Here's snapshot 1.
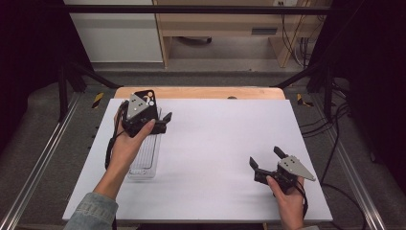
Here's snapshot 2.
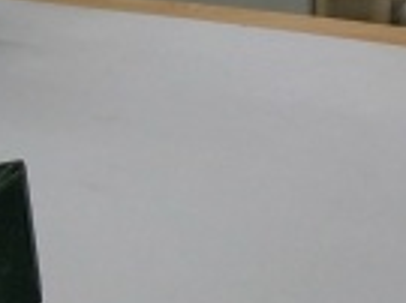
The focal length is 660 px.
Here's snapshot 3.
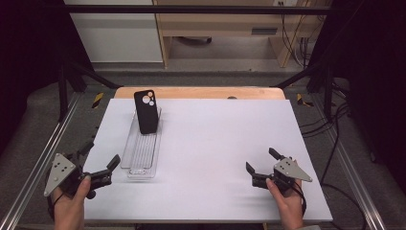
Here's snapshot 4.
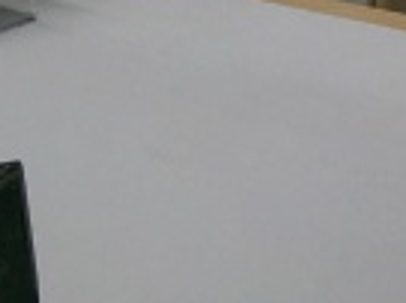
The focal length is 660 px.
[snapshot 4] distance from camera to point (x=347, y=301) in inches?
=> 8.4 inches
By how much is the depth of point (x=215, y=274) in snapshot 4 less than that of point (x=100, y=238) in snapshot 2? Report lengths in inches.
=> 1.6 inches
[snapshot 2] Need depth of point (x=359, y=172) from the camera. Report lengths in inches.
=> 11.5 inches
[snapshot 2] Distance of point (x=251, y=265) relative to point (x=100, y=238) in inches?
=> 2.5 inches
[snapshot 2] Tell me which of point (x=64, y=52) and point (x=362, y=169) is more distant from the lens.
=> point (x=64, y=52)
